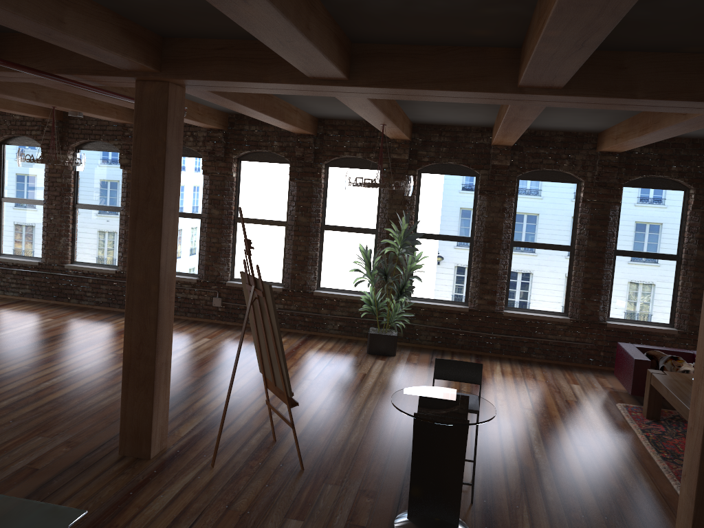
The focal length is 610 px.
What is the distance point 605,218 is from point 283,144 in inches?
194

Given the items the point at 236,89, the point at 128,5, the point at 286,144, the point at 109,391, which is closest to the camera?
the point at 128,5

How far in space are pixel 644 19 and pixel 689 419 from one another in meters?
2.90

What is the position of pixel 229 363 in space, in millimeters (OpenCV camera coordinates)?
(-1577, 1638, 7824)

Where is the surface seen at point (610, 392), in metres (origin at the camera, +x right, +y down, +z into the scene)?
(3.31, 2.00, 7.81)

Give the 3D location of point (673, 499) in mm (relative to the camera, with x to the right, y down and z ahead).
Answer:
(2648, 2171, 5017)

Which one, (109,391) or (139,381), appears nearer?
(139,381)

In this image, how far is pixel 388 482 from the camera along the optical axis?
16.2 feet

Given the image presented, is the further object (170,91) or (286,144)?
(286,144)

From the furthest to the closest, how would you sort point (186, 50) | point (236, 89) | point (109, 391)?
point (109, 391), point (236, 89), point (186, 50)

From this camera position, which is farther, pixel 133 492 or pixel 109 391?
pixel 109 391

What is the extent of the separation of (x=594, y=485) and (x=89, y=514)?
13.1ft

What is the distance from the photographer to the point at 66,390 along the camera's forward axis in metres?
6.46

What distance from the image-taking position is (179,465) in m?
4.98

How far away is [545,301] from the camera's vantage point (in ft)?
30.0

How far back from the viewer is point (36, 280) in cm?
1056

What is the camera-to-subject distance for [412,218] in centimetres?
934

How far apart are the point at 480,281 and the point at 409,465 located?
4308 mm

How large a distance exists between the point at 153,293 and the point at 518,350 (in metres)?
5.98

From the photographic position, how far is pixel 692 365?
23.6 ft

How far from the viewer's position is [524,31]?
3733mm

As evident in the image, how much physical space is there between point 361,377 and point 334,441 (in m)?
1.98

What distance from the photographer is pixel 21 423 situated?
5544 mm
